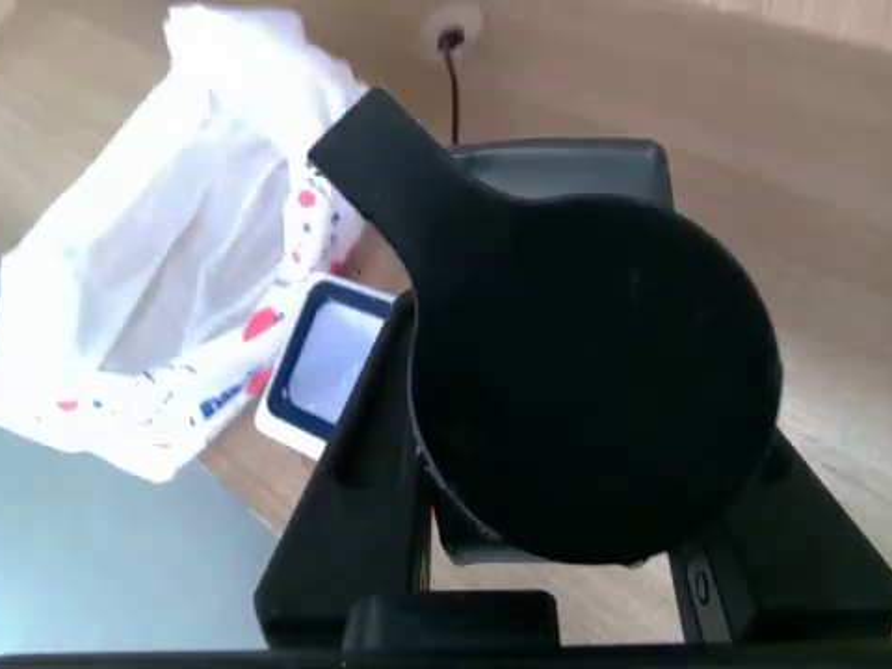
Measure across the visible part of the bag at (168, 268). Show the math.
Actual span ≈ 31.0 cm
Opposite edges: (50, 444), (317, 50)
Span in pixels = √((317 − 50)² + (444 − 50)²) = 476 px
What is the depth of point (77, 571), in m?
1.32
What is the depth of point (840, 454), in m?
0.32
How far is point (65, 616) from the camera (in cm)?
129.5
